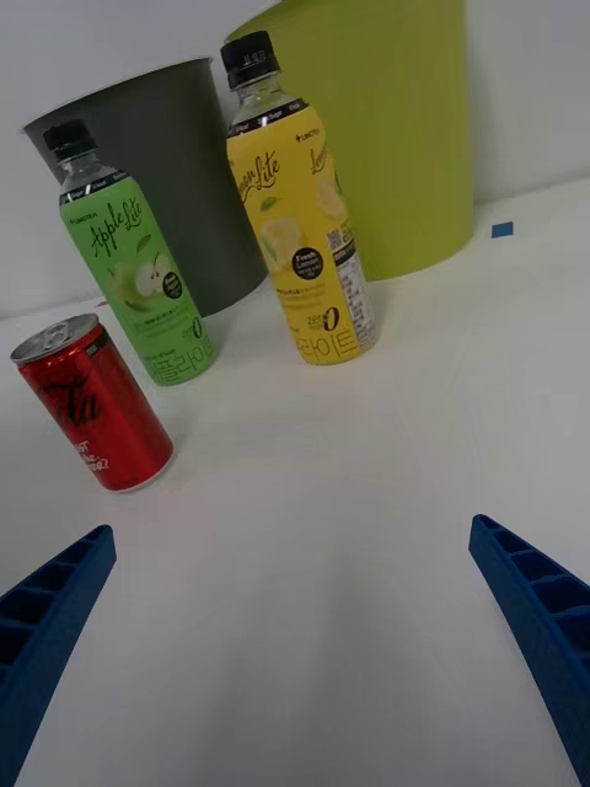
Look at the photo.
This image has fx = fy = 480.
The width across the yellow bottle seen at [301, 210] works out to 60mm.
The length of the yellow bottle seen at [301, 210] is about 207mm.
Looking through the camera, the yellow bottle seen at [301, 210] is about 297mm away.
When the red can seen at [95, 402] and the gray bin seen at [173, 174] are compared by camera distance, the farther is the gray bin.
